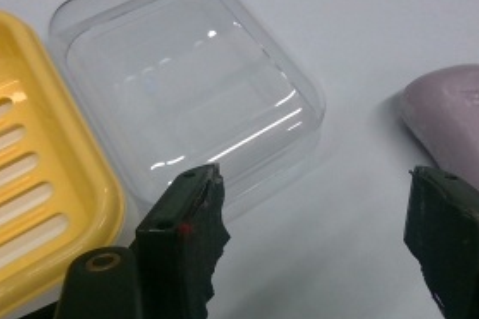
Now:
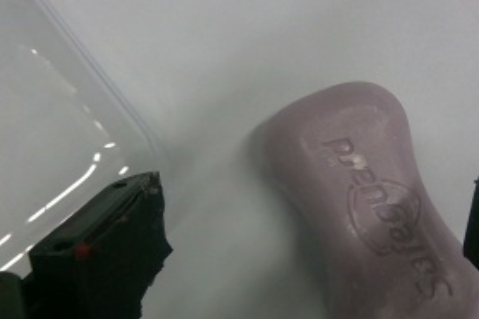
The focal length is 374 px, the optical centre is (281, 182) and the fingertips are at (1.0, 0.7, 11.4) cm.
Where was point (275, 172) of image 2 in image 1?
[417, 115]
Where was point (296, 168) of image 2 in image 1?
[438, 108]
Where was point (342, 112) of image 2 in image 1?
[471, 74]
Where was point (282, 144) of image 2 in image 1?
[426, 94]
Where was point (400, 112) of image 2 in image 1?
out of view
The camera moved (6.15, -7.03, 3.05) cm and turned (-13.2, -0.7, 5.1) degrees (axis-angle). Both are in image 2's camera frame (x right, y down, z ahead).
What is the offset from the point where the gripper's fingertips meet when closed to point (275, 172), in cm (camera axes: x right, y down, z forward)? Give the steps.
Match in image 1: (417, 115)
Lens distortion: small
With the camera's turn undone = (417, 115) rotated by (13.2, 0.7, -5.1) degrees = (422, 7)
Shift in y = 7 - 172 = -165 px
Pixels from centre = 7 - 182 = -175 px
Depth = (focal length * move down - pixels from centre * move ahead) / shift = (374 * (-7.03) - (-175) * 3.05) / (-165) = (-2629.22 - (-533.75)) / (-165) = -2095.47 / (-165) = 12.7 cm
Right of the camera = (x - centre x) * depth / focal length = (275 - 281) * 12.7 / 374 = -0.2 cm
Down from the camera = (y - centre y) * depth / focal length = (172 - 182) * 12.7 / 374 = -0.3 cm
From the fingertips = (right, down, depth) - fingertips = (-0.2, -0.3, 12.7) - (1.0, 0.7, 11.4) = (-1.2, -1.0, 1.3) cm
Would closing now pinch that exact spot? no
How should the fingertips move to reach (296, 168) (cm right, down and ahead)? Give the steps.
Match in image 1: (438, 108)
Lens distortion: small
With the camera's turn undone = (438, 108) rotated by (13.2, 0.7, -5.1) degrees = (445, -4)
Shift in y = -4 - 168 = -172 px
Pixels from centre = -4 - 182 = -186 px
Depth = (focal length * move down - pixels from centre * move ahead) / shift = (374 * (-7.03) - (-186) * 3.05) / (-172) = (-2629.22 - (-567.3)) / (-172) = -2061.92 / (-172) = 12.0 cm
Right of the camera = (x - centre x) * depth / focal length = (296 - 281) * 12.0 / 374 = 0.5 cm
Down from the camera = (y - centre y) * depth / focal length = (168 - 182) * 12.0 / 374 = -0.4 cm
From the fingertips = (right, down, depth) - fingertips = (0.5, -0.4, 12.0) - (1.0, 0.7, 11.4) = (-0.5, -1.1, 0.6) cm
Would closing now pinch that exact spot? maybe
